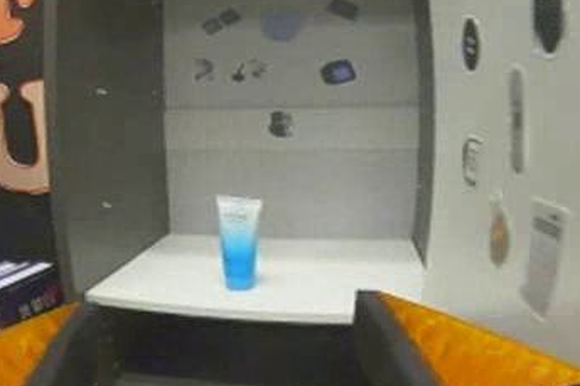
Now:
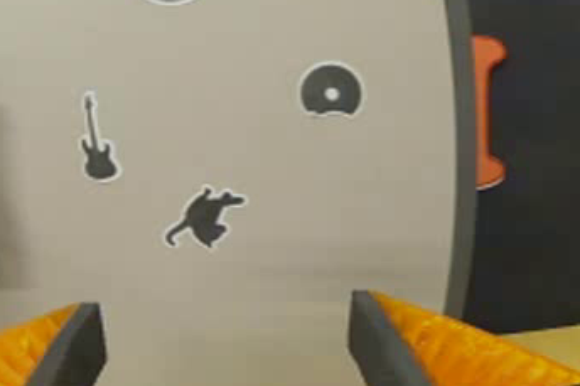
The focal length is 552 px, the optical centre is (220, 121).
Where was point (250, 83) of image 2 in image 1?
moved
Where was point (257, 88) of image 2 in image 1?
moved
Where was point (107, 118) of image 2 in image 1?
moved
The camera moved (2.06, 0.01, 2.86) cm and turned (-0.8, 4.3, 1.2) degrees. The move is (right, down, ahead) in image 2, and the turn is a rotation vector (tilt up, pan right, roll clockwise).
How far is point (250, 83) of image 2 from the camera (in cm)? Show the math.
Match in image 1: it moved, so can't triangulate
Estimated depth ~ 33.2 cm
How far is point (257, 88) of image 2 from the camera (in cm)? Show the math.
Match in image 1: it moved, so can't triangulate
Estimated depth ~ 33.2 cm
